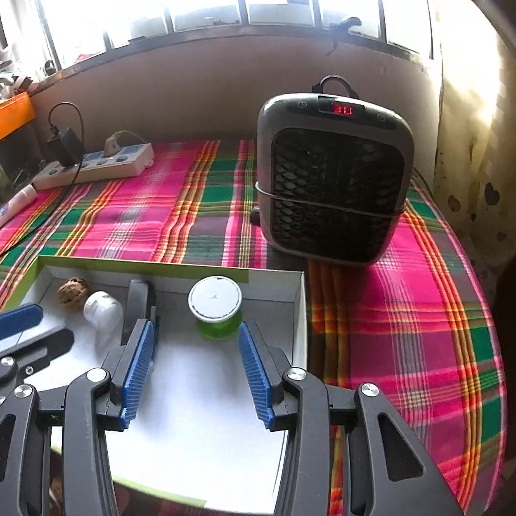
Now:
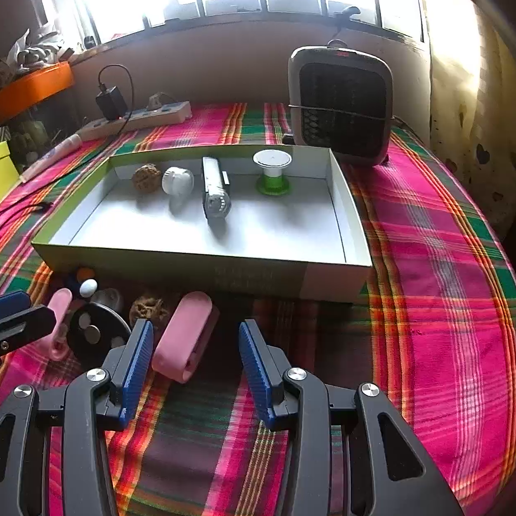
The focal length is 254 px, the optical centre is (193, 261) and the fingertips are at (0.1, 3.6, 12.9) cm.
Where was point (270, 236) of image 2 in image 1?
[198, 412]
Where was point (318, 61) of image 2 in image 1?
[300, 126]
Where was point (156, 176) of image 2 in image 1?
[80, 297]
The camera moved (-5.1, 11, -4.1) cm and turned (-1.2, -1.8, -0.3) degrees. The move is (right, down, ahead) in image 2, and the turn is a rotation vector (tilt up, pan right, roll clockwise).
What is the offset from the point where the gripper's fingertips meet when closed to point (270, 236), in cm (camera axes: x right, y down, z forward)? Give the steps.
Match in image 1: (198, 412)
Lens distortion: too large to triangulate
Estimated depth: about 18.4 cm
Right of the camera: about 5.7 cm
Down from the camera: about -1.9 cm
Offset = (right, down, depth) - fingertips = (5.7, -1.9, 18.4) - (0.1, 3.6, 12.9) = (5.6, -5.5, 5.5) cm
Would closing now pinch that exact spot? no
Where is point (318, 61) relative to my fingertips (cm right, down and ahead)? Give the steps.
Match in image 1: (300, 126)
Lens distortion: too large to triangulate
Estimated depth: about 16.8 cm
Right of the camera: about 12.3 cm
Down from the camera: about -19.6 cm
Offset = (right, down, depth) - fingertips = (12.3, -19.6, 16.8) - (0.1, 3.6, 12.9) = (12.2, -23.2, 3.9) cm
Would closing now pinch that exact spot? no
